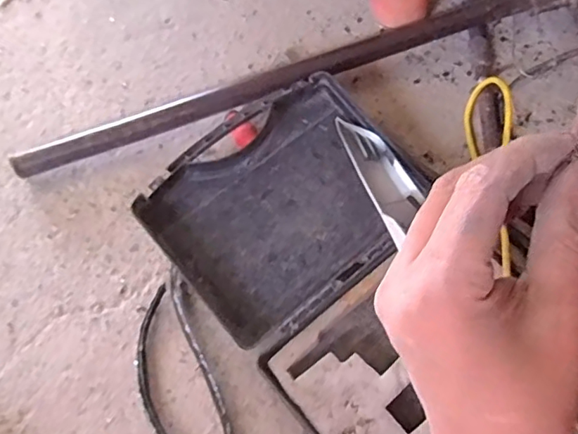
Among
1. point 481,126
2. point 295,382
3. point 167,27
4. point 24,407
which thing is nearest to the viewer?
point 295,382

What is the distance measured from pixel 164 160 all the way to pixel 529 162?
0.64 metres

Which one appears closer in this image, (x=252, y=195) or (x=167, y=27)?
(x=252, y=195)

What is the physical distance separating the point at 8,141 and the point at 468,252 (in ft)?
2.57

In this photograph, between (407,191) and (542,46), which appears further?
(542,46)

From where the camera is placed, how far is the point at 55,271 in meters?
0.71

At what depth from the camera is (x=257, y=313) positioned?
63.8 centimetres

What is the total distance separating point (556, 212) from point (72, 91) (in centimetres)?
78.2

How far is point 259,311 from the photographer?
0.64 meters

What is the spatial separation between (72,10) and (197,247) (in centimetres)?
49.1

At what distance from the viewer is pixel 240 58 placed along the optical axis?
834 millimetres

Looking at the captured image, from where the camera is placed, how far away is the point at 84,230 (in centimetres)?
73.2

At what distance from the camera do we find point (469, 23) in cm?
77.0

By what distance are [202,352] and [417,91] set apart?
467 millimetres

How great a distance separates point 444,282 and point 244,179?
0.52m

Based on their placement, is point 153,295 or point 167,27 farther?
point 167,27

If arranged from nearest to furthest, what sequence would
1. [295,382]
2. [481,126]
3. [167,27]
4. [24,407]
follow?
[295,382] < [24,407] < [481,126] < [167,27]

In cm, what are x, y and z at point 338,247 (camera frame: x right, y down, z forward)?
(6.1, 3.8, 66.1)

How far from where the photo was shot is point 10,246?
736 mm

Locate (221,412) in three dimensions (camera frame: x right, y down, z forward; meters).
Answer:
(-0.072, 0.214, 0.608)

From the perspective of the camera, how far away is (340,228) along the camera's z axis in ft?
2.19

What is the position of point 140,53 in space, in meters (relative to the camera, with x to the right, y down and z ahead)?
(-0.220, -0.245, 0.854)

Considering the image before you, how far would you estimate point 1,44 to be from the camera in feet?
2.90
